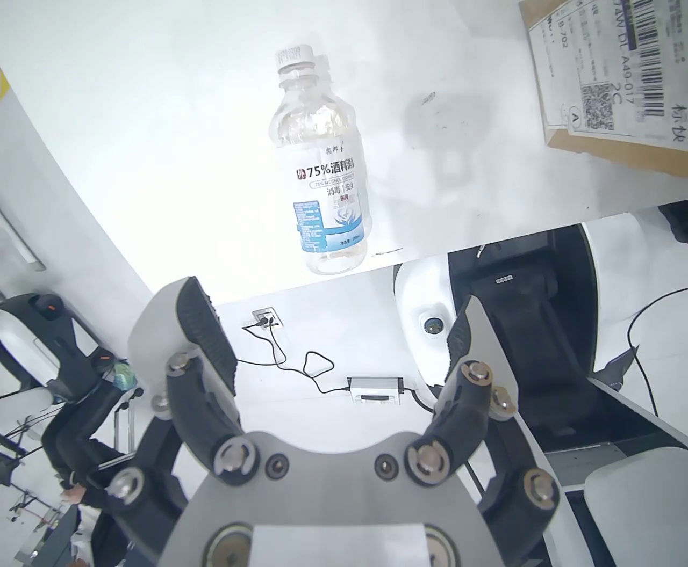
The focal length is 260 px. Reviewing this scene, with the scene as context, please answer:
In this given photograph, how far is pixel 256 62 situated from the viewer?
21.6cm

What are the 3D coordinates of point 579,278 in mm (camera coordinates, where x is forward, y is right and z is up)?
(558, 560, 17)

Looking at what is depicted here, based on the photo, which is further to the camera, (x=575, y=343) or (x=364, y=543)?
(x=575, y=343)

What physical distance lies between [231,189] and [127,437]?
2188 mm

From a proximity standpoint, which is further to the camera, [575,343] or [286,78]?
[575,343]

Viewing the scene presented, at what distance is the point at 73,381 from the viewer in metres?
1.340

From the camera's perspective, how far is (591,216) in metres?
0.239

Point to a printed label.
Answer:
(607,80)

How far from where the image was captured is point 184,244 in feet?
1.074

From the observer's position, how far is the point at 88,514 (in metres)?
1.220

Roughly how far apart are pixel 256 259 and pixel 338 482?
0.296 m

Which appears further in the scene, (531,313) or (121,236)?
(531,313)

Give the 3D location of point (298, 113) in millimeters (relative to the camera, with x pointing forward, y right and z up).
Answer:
(192, -28, 132)

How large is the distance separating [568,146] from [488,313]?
57.2 cm

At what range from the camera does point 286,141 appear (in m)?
0.196

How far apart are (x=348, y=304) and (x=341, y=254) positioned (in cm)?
85.6

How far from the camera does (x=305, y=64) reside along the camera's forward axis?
0.600ft

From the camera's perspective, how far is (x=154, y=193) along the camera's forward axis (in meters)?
0.296
